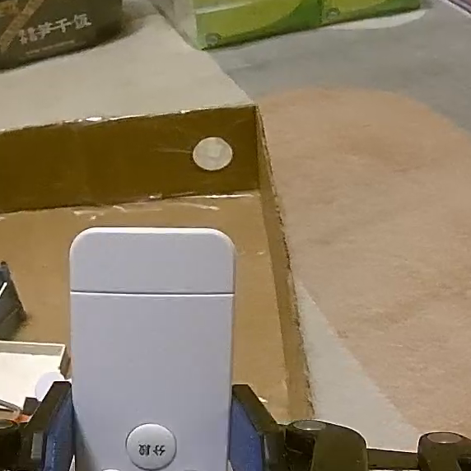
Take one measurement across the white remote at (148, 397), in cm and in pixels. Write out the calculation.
True span ~ 3.4 cm
Edges: (73, 397), (231, 399)
Apparent span = sqrt((231 - 73)**2 + (399 - 397)**2) = 158 px
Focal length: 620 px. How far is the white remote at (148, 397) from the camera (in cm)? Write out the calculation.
Distance = focal length * true span / apparent span = 620 * 3.4 / 158 = 13.3 cm
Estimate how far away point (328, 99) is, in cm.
47.1
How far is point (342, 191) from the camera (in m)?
0.386
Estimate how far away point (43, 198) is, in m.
0.405
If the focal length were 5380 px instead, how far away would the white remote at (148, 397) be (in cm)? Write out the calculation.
Distance = focal length * true span / apparent span = 5380 * 3.4 / 158 = 115.8 cm
